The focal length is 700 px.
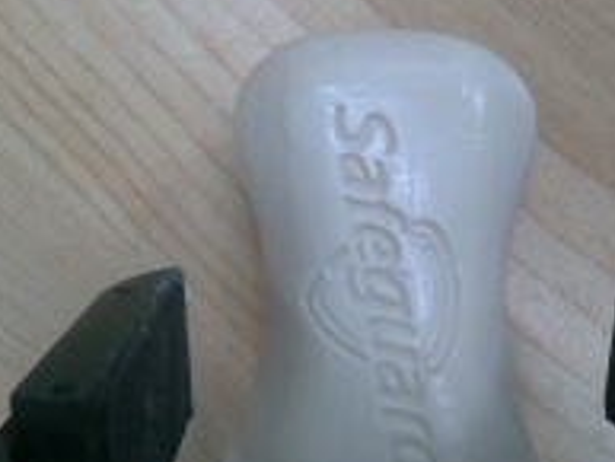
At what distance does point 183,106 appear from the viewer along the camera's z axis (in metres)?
0.140

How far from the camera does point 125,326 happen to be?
79 mm

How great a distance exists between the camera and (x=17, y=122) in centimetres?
14.1

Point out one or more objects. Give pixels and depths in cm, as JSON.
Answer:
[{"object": "white soap bar", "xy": [390, 329], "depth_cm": 10.0}]

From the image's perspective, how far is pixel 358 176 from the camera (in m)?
0.105

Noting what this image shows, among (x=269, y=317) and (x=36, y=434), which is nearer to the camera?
(x=36, y=434)

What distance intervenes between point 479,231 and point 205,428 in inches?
2.49

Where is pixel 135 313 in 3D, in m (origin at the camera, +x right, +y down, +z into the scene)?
(-0.020, 0.010, 0.082)

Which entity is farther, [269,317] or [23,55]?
[23,55]

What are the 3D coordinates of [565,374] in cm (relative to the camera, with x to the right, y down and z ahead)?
(4.9, 2.7, 12.8)

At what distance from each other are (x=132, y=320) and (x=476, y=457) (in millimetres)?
53

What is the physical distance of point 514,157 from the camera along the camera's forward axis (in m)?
0.111

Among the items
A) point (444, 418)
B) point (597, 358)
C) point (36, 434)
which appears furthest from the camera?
point (597, 358)

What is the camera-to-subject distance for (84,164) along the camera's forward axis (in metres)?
0.139

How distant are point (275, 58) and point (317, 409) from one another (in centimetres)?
5.7

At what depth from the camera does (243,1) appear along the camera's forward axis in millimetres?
144

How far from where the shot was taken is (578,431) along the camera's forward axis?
0.414 feet

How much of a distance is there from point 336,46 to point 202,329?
0.057m
